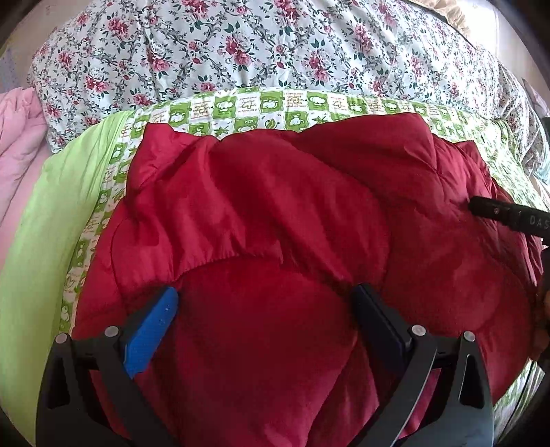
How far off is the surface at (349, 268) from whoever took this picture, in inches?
4.2 inches
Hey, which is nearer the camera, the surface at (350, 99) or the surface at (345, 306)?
The surface at (345, 306)
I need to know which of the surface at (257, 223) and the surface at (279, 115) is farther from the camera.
The surface at (279, 115)
